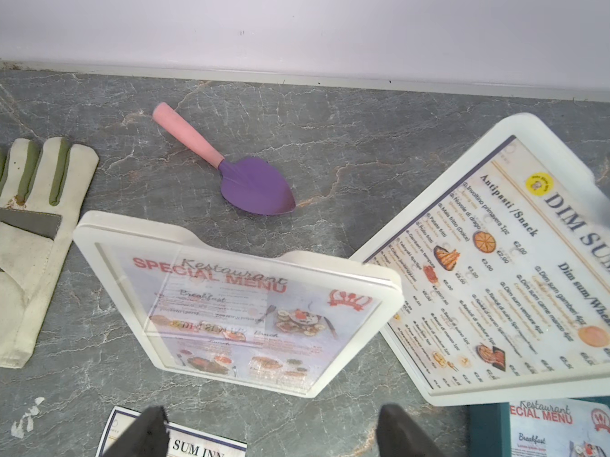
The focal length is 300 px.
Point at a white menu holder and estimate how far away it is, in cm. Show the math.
Location: (230, 317)
Opposite edges: (103, 284), (371, 337)
Size in pixels = √((371 - 103)² + (337 - 284)²) = 273 px
True size ≈ 16.7 cm
Distance = focal length · true size / size in pixels = 300 · 16.7 / 273 = 18.4 cm
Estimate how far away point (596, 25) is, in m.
0.413
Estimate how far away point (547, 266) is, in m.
0.194
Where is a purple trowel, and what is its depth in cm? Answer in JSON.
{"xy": [254, 187], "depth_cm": 39.0}
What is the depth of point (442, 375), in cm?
29.5
